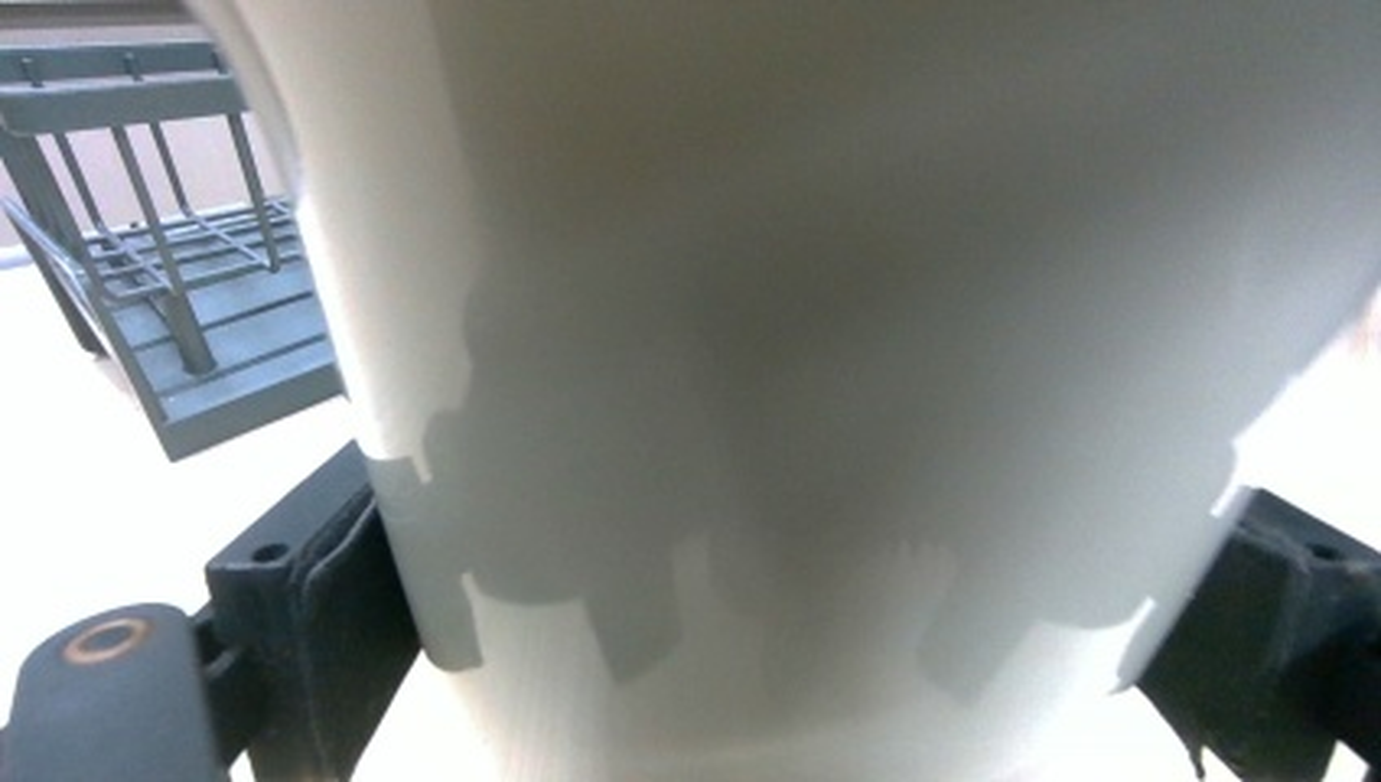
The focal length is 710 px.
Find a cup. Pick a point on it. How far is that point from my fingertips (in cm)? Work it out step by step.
Where the fingertips would meet: at (751, 438), depth ≈ 11.4 cm
Cup: at (815, 327), depth ≈ 4.7 cm
Ahead = object depth - fingertip depth = 4.7 - 11.4 = -6.7 cm
Right of the fingertips ≈ -0.1 cm
Down from the fingertips ≈ -1.2 cm
Straight-line distance = √(ahead² + right² + down²) = √((-6.7)² + (-0.1)² + (-1.2)²) = 6.8 cm
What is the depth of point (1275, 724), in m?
0.07
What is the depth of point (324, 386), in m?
0.24
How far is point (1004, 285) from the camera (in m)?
0.05
